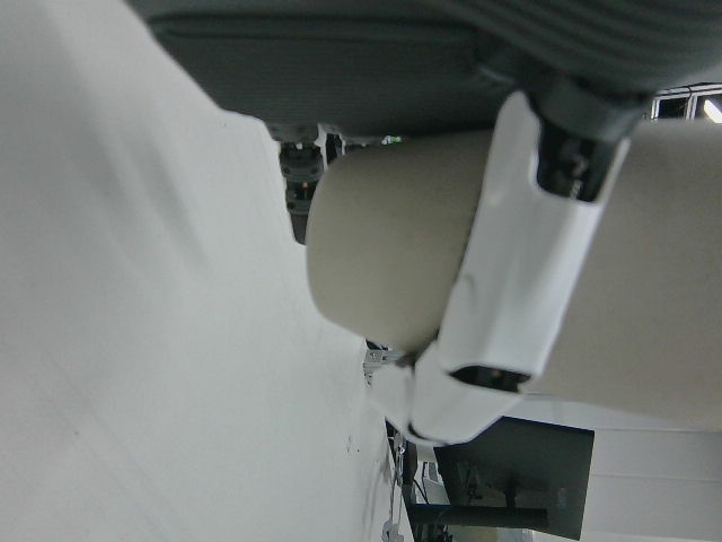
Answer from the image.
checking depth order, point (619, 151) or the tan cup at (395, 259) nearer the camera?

Point (619, 151)

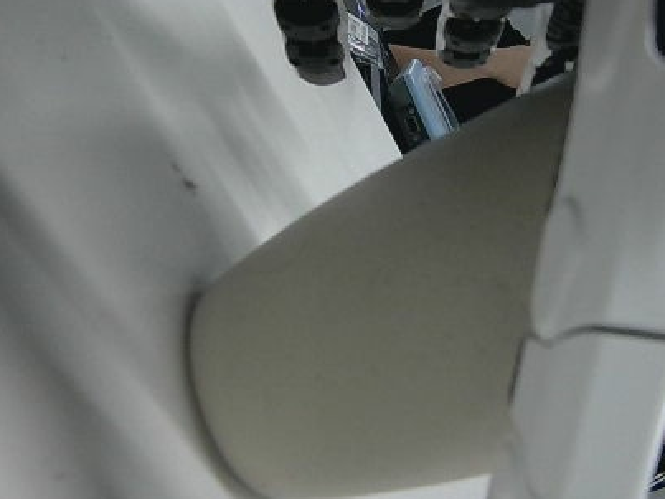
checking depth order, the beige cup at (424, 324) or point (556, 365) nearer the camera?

Point (556, 365)

